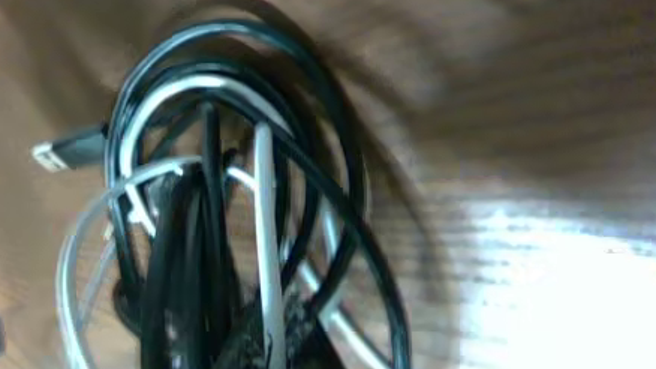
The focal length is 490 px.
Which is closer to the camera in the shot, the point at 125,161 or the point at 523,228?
the point at 523,228

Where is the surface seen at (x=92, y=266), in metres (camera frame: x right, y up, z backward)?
(-0.130, -0.045, -0.255)

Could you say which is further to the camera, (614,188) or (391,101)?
(391,101)

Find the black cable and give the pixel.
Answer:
(238, 32)

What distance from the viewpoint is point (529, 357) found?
12.0 centimetres

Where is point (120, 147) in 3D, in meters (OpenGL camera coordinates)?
(-0.073, 0.013, -0.163)

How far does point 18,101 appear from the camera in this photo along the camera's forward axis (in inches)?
9.83

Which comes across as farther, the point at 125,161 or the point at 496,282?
the point at 125,161

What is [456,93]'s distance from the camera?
110mm

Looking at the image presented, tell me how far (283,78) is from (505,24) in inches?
2.30

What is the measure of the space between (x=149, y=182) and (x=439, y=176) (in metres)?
0.095

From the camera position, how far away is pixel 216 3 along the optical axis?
142 millimetres

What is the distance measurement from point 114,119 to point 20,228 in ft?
0.685

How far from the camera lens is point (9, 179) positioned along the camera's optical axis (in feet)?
0.966

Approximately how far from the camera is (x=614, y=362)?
4.31 inches

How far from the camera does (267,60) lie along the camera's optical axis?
0.443ft

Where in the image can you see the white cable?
(265, 200)

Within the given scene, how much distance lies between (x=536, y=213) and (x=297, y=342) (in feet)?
0.199

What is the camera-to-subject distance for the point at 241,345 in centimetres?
7.3
